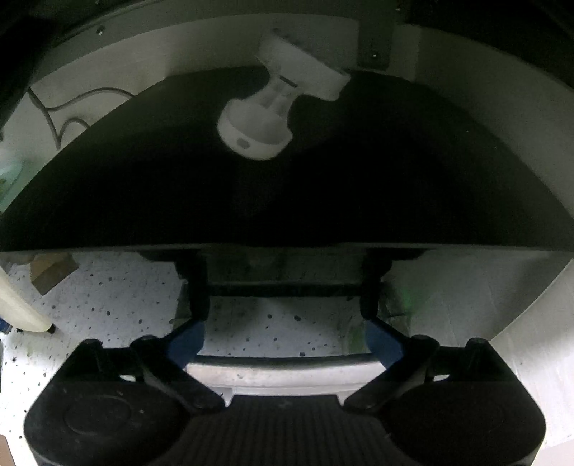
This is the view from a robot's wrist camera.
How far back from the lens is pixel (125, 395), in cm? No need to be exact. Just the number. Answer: 5
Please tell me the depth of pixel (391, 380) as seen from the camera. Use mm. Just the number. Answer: 68
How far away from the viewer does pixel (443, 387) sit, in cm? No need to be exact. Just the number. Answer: 6
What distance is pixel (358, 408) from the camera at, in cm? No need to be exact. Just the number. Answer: 6
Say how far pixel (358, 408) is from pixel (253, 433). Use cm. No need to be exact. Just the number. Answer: 3
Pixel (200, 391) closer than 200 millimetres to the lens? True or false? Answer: True
